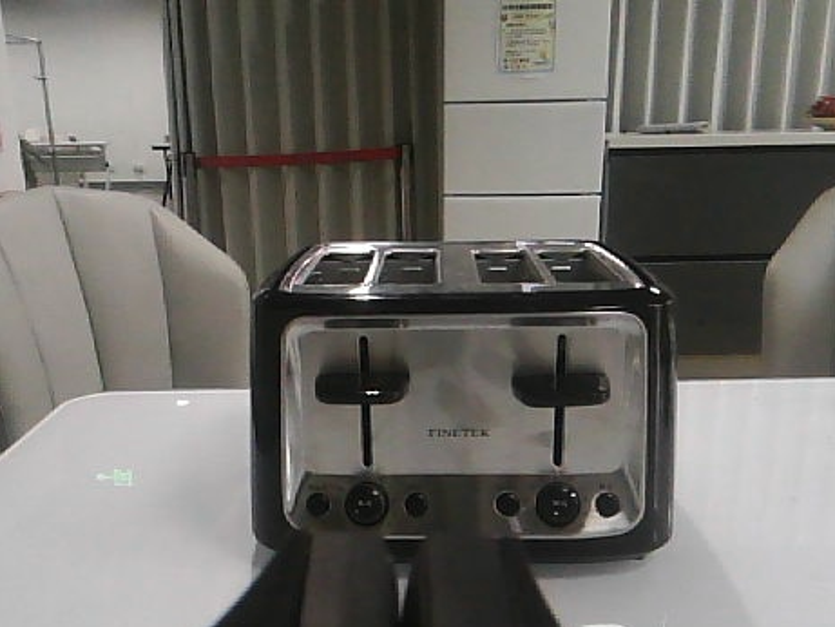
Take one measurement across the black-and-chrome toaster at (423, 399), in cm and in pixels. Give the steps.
Real size ≈ 24.8 cm
Edge pixels: (252, 399), (672, 399)
Apparent size = 672 - 252 = 420 px
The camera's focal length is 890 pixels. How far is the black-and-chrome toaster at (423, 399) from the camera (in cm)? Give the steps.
Distance = focal length * real size / apparent size = 890 * 24.8 / 420 = 52.6 cm
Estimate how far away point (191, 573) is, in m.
0.562
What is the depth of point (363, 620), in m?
0.096
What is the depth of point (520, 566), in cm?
10.9
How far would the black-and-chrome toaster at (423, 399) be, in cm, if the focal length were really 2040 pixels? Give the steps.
Distance = focal length * real size / apparent size = 2040 * 24.8 / 420 = 120.5 cm
